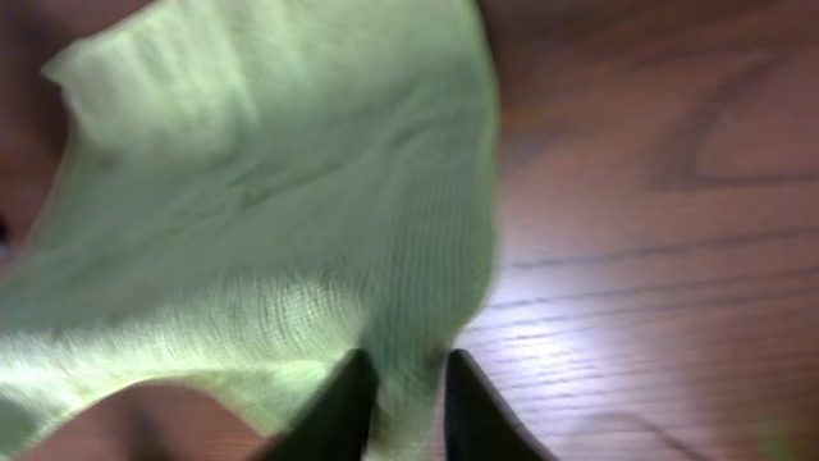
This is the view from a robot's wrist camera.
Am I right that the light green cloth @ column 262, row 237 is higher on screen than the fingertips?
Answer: yes
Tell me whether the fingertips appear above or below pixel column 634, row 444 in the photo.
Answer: above
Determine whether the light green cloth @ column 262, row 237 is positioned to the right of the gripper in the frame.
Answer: no
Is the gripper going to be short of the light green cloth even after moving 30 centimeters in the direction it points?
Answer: no
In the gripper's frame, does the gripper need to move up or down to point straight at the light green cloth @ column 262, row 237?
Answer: down
